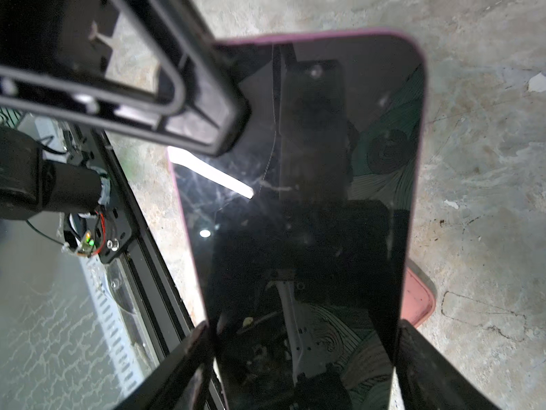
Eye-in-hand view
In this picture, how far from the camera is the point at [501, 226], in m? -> Approximately 0.160 m.
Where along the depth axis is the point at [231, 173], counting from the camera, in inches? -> The camera is 2.7 in from the point at [231, 173].
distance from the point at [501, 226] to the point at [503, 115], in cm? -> The distance is about 8.6 cm.
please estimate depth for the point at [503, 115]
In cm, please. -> 16.7 cm.
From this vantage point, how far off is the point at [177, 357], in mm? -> Roughly 72 mm.
